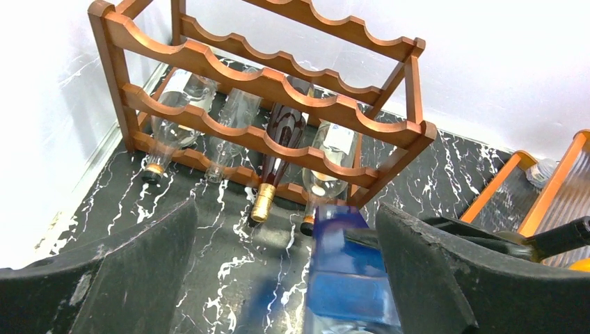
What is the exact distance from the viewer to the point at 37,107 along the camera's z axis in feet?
1.26

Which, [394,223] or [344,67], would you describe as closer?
[394,223]

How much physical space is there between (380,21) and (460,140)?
0.40 m

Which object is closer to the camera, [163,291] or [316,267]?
[163,291]

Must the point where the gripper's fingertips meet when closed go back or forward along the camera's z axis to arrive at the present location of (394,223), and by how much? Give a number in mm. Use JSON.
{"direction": "back", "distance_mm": 26}

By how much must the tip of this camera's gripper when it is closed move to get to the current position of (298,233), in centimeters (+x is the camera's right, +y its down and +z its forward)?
(1.9, 9.7, 39.7)

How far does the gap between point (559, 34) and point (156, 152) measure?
833 millimetres

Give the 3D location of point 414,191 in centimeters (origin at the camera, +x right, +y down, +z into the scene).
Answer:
(28.1, 4.9, 67.7)

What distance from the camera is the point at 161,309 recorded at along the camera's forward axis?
0.11 m

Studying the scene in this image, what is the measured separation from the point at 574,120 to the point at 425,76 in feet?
1.38

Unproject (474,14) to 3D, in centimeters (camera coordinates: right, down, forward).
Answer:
(38.3, -32.1, 61.5)

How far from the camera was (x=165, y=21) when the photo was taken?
2.099 feet

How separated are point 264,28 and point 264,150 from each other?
0.38 metres

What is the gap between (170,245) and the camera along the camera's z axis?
11.6 centimetres

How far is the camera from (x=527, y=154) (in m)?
0.81

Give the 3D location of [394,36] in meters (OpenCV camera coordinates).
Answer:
(0.237, -0.301, 0.673)

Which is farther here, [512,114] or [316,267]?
[512,114]

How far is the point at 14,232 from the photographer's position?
16.07 inches

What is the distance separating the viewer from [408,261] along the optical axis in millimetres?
109

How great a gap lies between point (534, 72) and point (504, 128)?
0.583ft

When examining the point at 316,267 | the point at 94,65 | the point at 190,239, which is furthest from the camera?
the point at 94,65

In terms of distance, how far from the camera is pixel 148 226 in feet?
0.34

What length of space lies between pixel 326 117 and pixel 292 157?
102mm

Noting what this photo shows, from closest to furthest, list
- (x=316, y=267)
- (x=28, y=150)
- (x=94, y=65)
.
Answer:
(x=316, y=267) < (x=28, y=150) < (x=94, y=65)

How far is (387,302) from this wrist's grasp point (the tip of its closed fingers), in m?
0.12

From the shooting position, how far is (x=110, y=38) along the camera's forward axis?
1.179 ft

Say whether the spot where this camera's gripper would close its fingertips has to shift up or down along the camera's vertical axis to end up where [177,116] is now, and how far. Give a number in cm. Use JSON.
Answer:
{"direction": "up", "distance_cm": 9.7}
